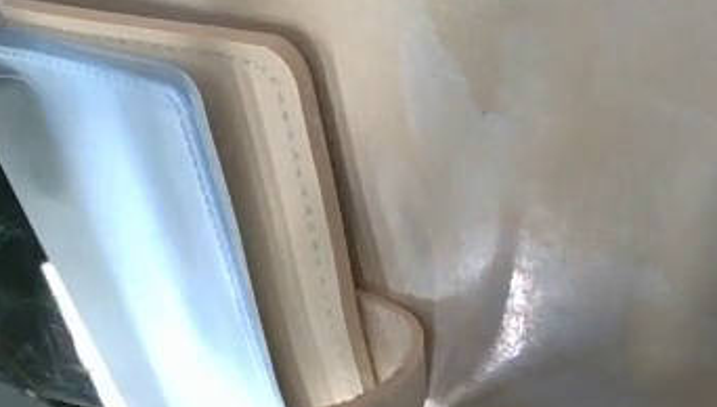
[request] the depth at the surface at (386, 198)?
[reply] Somewhere near 12.0 centimetres.
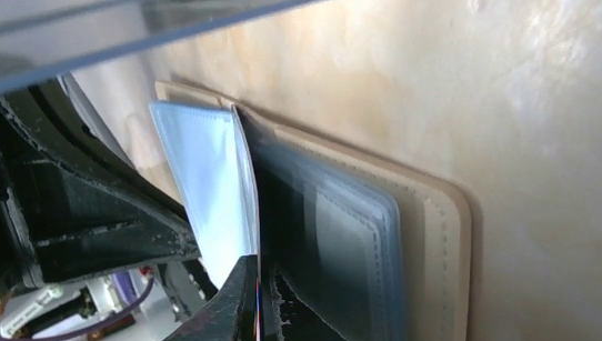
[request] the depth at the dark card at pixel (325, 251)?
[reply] Somewhere near 12.7 centimetres.
